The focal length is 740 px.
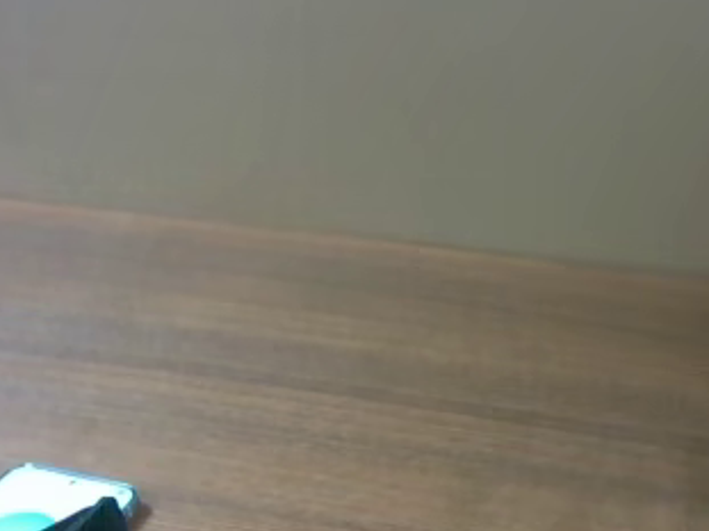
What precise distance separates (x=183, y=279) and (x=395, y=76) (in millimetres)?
228

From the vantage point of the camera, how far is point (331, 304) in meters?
0.55

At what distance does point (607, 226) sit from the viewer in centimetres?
59.9

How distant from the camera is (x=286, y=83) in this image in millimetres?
625

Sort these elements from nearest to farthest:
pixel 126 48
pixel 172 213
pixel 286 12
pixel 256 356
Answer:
pixel 256 356 < pixel 286 12 < pixel 126 48 < pixel 172 213

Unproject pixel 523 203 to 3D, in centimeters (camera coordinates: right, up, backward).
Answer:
(14.3, 5.2, -61.1)

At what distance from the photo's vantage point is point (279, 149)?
25.65 inches

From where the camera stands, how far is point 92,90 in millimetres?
677

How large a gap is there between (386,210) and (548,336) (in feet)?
0.67

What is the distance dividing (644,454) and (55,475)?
0.30 m

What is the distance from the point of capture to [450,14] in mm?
564

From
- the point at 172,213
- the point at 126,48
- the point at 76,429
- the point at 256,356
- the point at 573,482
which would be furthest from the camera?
the point at 172,213

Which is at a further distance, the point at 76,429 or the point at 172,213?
the point at 172,213

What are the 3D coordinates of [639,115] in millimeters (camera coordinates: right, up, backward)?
(224, 119, -554)

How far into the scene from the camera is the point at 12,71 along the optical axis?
69.2 cm

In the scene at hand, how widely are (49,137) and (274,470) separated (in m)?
0.45

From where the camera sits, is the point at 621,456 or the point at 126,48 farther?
the point at 126,48

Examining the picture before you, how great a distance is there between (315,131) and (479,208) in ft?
0.50

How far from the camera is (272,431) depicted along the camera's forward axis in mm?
419

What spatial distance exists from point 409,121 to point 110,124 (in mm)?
264

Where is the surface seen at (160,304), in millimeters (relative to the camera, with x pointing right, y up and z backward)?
(-133, -28, -555)

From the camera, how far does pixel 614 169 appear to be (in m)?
0.58

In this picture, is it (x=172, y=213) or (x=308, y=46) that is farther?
(x=172, y=213)
